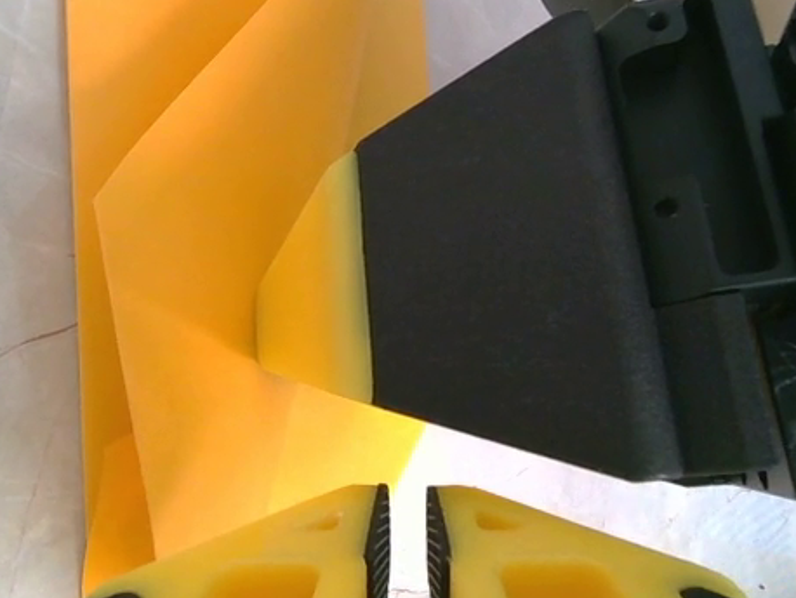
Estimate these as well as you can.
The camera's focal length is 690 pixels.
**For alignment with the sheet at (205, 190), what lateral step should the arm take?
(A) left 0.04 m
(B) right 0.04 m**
(A)

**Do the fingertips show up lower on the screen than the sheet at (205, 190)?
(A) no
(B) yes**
(B)

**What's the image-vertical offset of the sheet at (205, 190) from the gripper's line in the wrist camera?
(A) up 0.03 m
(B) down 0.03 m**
(A)

